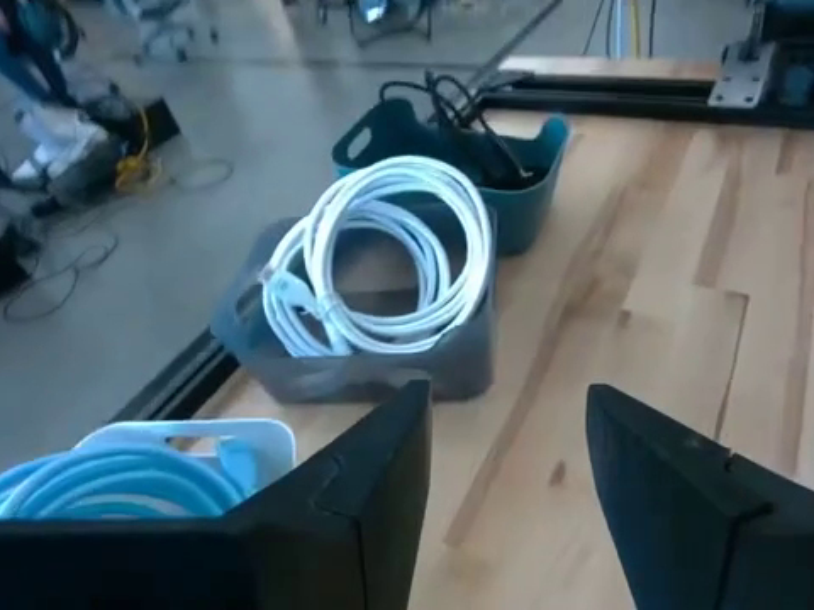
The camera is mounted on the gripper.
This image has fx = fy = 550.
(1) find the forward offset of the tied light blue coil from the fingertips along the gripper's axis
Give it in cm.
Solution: ~14.6 cm.
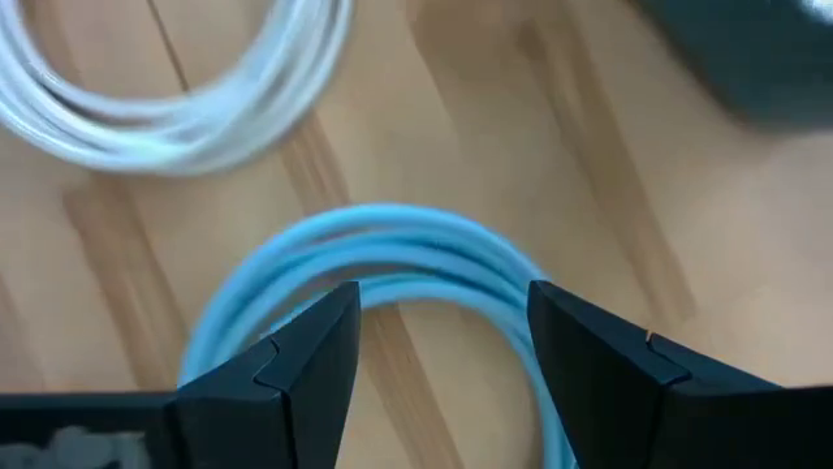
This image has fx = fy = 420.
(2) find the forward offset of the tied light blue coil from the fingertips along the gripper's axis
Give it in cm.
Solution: ~3.8 cm.
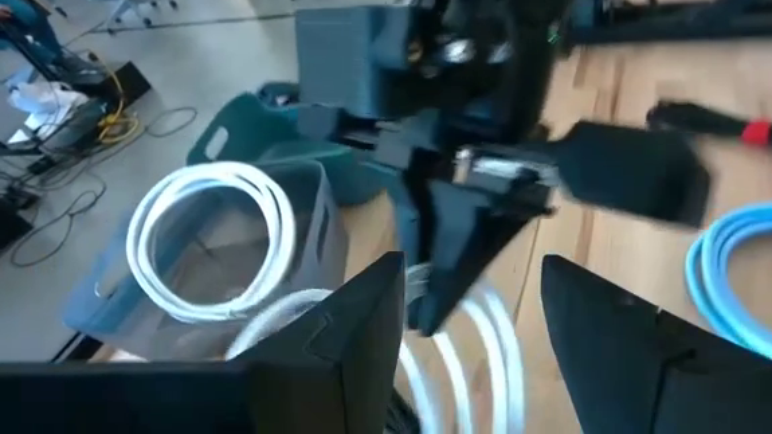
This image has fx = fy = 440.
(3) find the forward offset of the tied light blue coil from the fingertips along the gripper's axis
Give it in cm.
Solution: ~19.2 cm.
